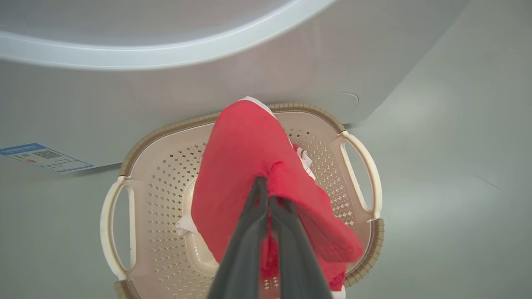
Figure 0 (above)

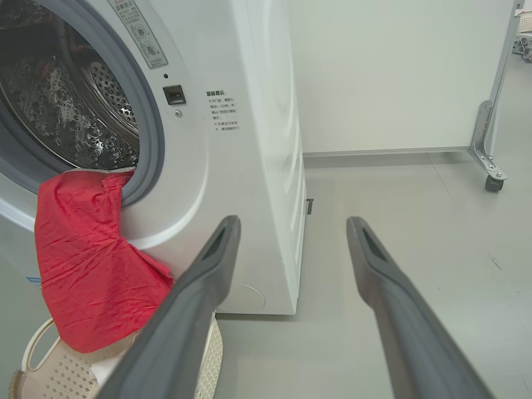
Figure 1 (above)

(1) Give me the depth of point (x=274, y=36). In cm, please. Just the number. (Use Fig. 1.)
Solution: 41.6
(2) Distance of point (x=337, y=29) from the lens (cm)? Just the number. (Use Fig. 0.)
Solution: 15.8
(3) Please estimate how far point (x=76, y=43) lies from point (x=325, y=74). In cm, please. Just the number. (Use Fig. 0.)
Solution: 21.7
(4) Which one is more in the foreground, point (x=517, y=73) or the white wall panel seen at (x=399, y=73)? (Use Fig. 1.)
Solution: white wall panel seen at (x=399, y=73)
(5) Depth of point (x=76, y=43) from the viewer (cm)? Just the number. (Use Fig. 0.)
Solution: 13.7
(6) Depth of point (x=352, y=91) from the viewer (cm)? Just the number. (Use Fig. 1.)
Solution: 83.7
